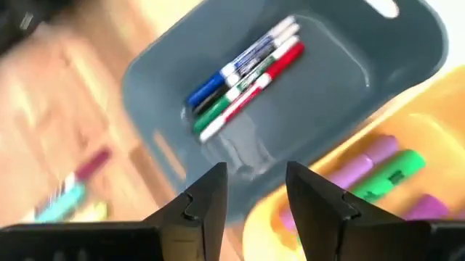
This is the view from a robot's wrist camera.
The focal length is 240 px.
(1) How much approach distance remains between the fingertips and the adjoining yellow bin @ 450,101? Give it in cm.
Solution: Close to 8.3 centimeters.
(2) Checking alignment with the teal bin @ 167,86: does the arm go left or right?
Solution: I'd say left.
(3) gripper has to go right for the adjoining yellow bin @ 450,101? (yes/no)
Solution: Yes
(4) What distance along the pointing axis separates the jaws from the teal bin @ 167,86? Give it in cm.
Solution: Around 12.6 centimeters forward.
